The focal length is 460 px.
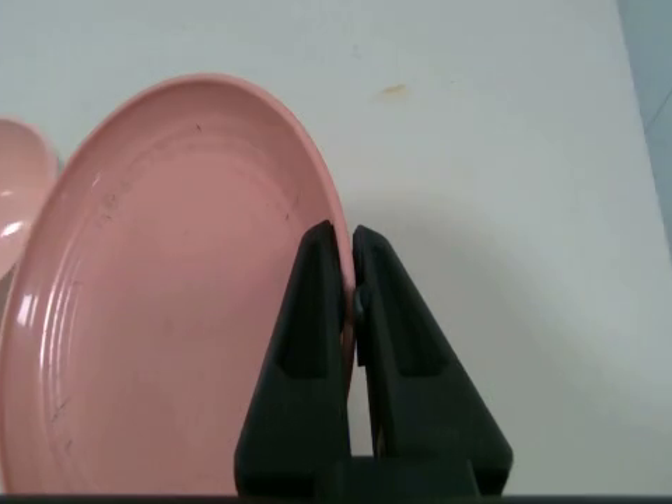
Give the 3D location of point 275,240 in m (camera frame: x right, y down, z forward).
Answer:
(-0.019, -0.004, 0.140)

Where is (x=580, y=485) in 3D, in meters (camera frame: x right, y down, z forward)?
(0.096, 0.092, 0.182)

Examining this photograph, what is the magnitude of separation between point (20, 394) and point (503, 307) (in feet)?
0.694

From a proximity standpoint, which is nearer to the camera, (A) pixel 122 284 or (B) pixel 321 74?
(A) pixel 122 284

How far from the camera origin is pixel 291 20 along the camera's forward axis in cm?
36.4

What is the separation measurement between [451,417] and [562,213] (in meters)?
0.205

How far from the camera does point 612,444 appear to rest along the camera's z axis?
0.188 meters

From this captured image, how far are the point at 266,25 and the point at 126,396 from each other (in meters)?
0.313

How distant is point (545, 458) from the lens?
18.8cm

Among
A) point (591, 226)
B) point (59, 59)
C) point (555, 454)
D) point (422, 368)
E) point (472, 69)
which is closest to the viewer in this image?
point (422, 368)

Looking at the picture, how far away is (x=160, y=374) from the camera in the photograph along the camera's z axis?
15.7 cm

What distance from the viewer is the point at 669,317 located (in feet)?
0.694

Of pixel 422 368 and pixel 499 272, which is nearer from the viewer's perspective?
pixel 422 368

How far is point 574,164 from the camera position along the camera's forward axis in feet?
0.849

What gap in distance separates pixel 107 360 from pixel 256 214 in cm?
8.5

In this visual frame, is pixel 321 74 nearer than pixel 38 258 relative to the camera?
No

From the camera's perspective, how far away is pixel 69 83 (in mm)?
375

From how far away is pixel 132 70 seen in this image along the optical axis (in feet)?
1.203

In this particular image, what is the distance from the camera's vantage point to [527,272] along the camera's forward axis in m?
0.231

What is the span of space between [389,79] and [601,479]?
25.7 cm

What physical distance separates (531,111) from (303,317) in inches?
9.86

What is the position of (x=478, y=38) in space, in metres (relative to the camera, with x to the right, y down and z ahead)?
(0.100, -0.151, 0.326)

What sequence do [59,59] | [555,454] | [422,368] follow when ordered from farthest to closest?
[59,59]
[555,454]
[422,368]
